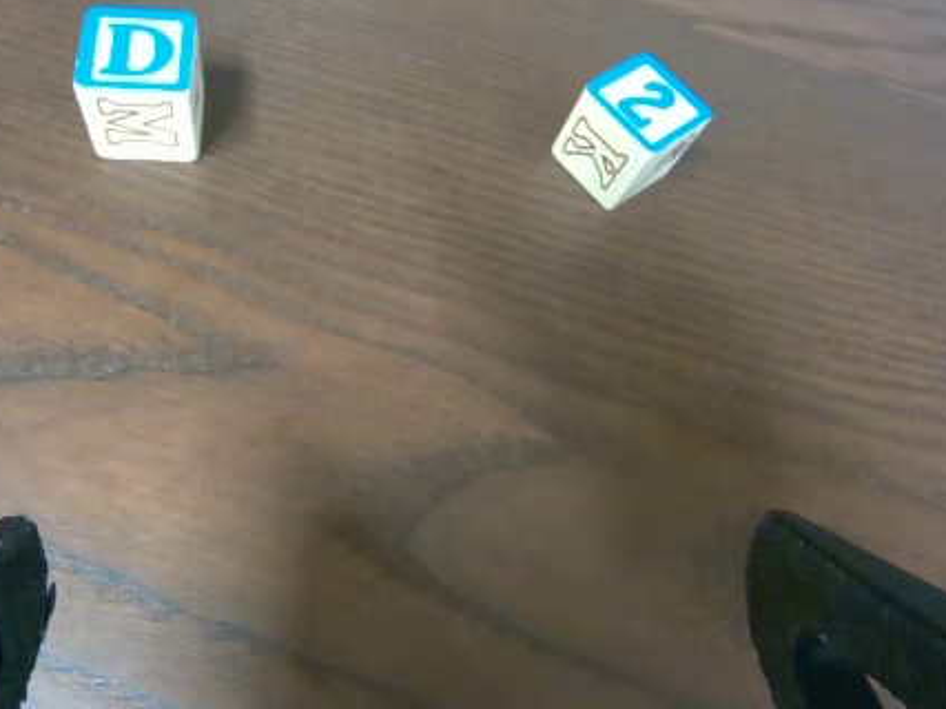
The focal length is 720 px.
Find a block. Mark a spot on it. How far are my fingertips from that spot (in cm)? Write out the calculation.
Where the fingertips would meet: at (384, 571), depth ≈ 9.5 cm
Block: at (636, 122), depth ≈ 20.4 cm
Ahead = object depth - fingertip depth = 20.4 - 9.5 = 10.9 cm
Right of the fingertips ≈ 7.2 cm
Down from the fingertips ≈ -8.7 cm
Distance = sqrt(ahead^2 + right^2 + down^2) = sqrt(10.9^2 + 7.2^2 + (-8.7)^2) = 15.7 cm
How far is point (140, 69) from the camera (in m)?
0.19
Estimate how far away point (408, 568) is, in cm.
17.2
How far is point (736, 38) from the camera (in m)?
0.27
